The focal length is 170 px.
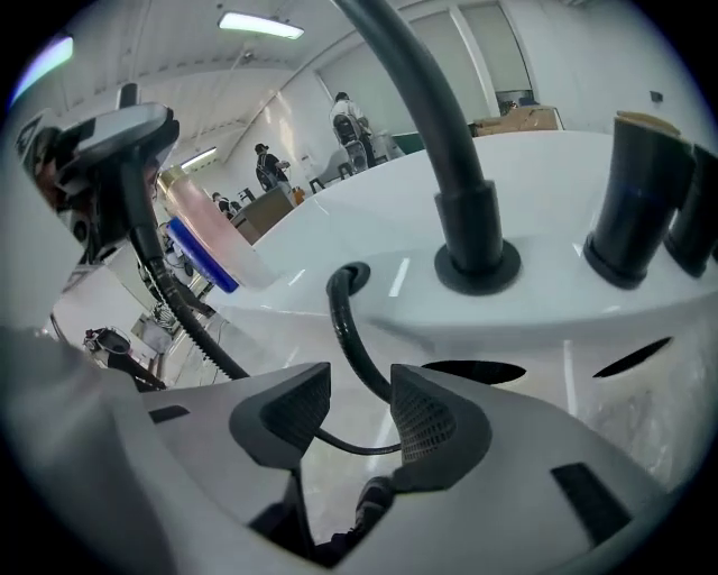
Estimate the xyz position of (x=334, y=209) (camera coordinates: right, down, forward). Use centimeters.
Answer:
(-12.8, -36.5, 82.1)

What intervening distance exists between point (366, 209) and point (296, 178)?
12.840 ft

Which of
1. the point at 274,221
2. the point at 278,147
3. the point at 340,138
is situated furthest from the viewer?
the point at 278,147

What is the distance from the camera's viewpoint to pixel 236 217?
1.134 m

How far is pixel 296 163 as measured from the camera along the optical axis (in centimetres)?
334.7

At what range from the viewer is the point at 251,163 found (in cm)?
360.0

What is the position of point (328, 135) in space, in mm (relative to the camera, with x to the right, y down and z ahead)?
(-635, -2899, 2743)

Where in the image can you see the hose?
[344,327]

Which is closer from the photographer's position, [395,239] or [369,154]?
[395,239]

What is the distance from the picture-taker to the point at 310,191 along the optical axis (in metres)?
3.791

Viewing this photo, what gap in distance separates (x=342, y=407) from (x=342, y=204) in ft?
2.901

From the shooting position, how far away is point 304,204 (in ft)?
2.568

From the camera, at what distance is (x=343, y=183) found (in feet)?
2.421

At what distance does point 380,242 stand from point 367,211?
16.0 cm

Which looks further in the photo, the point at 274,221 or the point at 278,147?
the point at 278,147

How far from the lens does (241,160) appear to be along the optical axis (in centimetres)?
359.1

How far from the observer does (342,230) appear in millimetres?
872

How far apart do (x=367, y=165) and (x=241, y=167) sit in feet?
13.618
